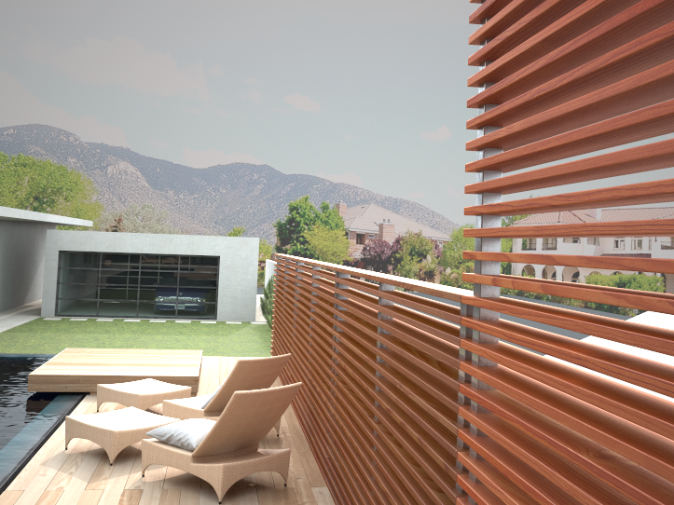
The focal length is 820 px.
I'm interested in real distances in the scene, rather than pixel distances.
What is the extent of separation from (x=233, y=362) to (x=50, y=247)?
1557cm

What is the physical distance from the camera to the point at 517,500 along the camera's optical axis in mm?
2639

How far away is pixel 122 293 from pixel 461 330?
82.4ft

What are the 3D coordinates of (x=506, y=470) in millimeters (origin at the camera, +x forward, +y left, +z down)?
(2699, -545, 697)

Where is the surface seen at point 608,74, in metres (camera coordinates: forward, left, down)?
(2.13, -0.72, -0.47)

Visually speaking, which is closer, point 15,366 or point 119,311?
point 15,366

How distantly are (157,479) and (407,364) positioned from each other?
330cm

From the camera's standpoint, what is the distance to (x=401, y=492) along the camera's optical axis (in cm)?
418

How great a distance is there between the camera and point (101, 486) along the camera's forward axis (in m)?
6.57

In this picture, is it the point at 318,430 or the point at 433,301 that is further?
the point at 318,430

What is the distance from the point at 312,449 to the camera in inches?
308

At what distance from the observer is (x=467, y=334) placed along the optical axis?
3.30 meters

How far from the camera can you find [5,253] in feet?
91.2

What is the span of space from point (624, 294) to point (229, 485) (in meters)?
4.85

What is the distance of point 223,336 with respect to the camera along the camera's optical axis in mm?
22743

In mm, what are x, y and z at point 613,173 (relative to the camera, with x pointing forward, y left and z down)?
(2219, -756, -214)

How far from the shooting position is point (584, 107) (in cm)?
217

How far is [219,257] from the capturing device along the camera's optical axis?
2768 cm

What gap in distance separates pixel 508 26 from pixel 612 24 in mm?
969

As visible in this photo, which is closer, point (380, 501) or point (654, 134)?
point (654, 134)

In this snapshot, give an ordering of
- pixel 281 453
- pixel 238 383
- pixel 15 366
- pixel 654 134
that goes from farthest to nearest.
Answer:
pixel 15 366 → pixel 238 383 → pixel 281 453 → pixel 654 134

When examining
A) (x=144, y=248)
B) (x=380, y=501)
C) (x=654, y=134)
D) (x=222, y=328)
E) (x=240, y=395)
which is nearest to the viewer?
(x=654, y=134)

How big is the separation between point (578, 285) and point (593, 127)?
0.48m
